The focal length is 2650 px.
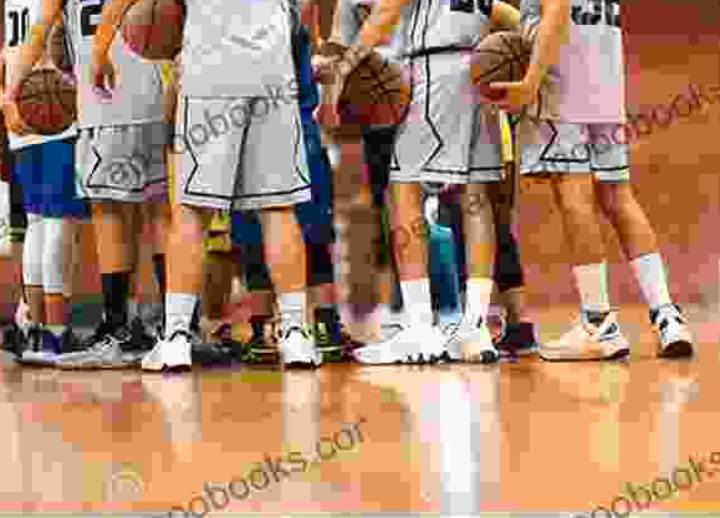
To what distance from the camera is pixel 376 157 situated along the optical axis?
853cm

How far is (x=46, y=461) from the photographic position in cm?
473

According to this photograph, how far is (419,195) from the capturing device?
8.08 m

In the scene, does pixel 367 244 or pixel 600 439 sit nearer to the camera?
pixel 600 439

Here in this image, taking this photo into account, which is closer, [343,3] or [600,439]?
[600,439]

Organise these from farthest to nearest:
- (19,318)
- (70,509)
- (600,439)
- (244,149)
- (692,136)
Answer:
(692,136)
(19,318)
(244,149)
(600,439)
(70,509)

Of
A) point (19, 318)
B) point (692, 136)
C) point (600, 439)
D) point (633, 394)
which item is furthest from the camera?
point (692, 136)

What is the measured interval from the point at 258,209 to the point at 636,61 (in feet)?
34.8

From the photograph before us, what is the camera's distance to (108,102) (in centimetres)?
832

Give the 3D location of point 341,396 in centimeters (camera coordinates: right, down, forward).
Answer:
(-4, 33, 628)

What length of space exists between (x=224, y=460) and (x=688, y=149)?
1348cm

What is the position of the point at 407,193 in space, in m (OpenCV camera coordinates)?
(0.14, -0.20, 8.05)

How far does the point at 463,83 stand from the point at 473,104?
9 centimetres

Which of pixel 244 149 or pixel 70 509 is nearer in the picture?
pixel 70 509

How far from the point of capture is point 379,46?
864 cm

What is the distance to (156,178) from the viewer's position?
27.7 ft

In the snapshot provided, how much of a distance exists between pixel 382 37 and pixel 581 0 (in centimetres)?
62

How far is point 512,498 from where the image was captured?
3.82 meters

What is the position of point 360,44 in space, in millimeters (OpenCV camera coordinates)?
(0, -634, 7806)

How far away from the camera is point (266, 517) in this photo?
367 cm

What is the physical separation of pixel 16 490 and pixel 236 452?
0.67m

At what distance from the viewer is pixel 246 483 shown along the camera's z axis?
418 centimetres

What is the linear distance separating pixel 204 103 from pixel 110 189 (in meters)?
0.75
